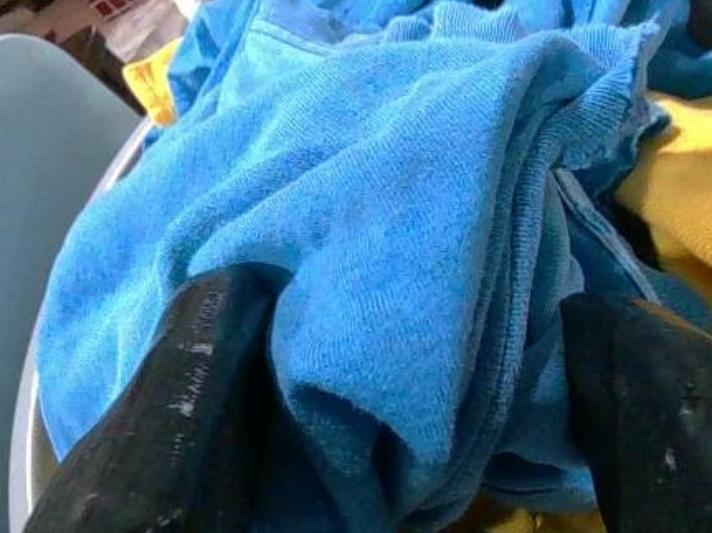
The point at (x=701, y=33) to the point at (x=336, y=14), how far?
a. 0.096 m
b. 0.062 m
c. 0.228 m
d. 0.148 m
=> d.
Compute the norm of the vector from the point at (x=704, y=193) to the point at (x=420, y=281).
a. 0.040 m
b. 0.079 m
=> b.
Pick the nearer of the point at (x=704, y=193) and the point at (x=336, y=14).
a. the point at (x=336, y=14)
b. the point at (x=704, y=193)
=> b.
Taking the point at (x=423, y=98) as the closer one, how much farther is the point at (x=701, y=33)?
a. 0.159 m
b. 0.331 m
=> a.
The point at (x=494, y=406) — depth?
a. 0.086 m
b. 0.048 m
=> a.
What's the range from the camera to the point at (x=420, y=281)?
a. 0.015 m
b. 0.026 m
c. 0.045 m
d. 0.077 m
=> d.
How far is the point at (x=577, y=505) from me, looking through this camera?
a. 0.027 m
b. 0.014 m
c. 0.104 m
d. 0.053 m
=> c.
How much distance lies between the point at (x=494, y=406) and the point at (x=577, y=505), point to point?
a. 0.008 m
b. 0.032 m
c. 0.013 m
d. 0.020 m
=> b.
